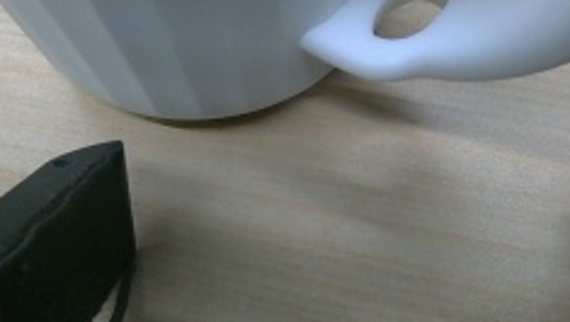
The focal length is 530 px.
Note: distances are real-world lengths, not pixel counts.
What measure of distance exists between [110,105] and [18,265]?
63mm

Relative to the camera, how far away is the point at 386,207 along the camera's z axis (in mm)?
104

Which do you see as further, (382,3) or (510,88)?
(510,88)

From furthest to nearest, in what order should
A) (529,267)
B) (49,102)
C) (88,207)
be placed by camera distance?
(49,102), (529,267), (88,207)

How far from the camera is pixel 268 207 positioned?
106 mm

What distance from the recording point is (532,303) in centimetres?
9.5

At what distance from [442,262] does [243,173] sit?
43 mm

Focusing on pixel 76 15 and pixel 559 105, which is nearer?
pixel 76 15

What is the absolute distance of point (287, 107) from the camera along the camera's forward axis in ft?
0.378

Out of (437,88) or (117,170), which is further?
(437,88)

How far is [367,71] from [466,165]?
0.035 meters

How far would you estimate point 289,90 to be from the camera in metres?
0.105

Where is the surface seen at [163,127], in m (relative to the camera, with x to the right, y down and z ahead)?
(-0.026, -0.007, 0.116)

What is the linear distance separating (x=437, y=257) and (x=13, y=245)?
0.071 meters

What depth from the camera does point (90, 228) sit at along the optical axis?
75 millimetres

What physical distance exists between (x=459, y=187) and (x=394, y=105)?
23 mm

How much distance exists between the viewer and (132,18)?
7.9cm

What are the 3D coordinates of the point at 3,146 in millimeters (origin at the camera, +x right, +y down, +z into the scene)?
(-59, -3, 116)

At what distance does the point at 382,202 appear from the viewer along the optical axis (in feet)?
0.344

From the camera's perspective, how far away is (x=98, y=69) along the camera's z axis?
3.72 inches

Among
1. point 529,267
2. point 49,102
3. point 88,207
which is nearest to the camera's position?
point 88,207

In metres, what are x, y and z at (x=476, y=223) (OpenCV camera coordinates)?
(0.038, 0.012, 0.102)

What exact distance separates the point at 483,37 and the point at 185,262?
0.067 m
